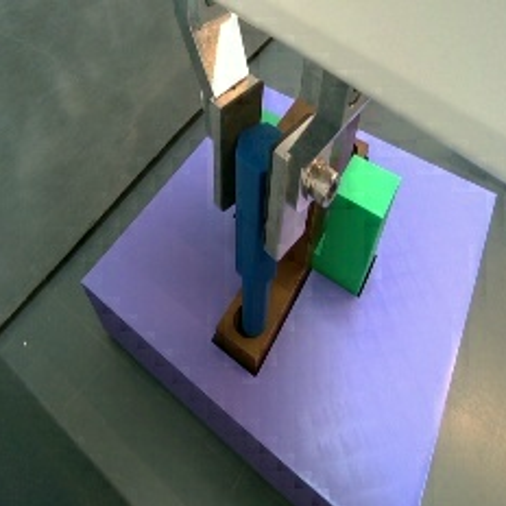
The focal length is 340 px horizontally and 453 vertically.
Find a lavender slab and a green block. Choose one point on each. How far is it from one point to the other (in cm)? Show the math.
Lavender slab: pixel (341, 415), depth ≈ 19.3 cm
Green block: pixel (356, 221), depth ≈ 19.7 cm
Gap in the image plane ≈ 8.4 cm
Depth gap = 19.7 - 19.3 = 0.4 cm
Straight-line distance = √(gap in the image plane² + depth gap²) = √(8.4² + 0.4²) = 8.4 cm
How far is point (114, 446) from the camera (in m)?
0.242
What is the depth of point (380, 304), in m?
0.226
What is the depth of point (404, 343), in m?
0.212
